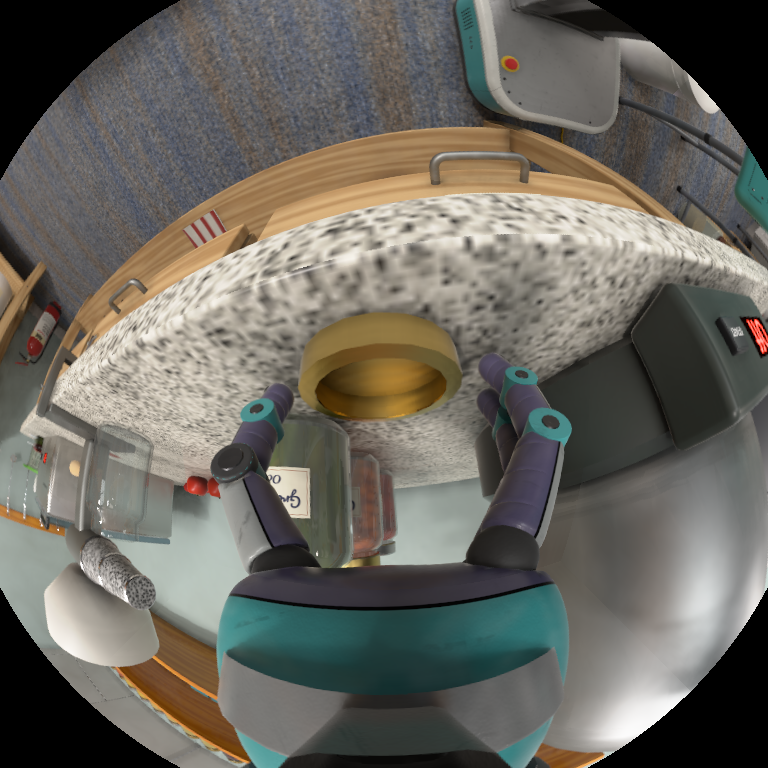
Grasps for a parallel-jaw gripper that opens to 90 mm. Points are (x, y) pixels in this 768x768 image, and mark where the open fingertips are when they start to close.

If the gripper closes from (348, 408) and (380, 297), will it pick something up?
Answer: No

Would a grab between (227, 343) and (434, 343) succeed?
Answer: No

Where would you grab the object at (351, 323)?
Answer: [[284, 378], [472, 365]]

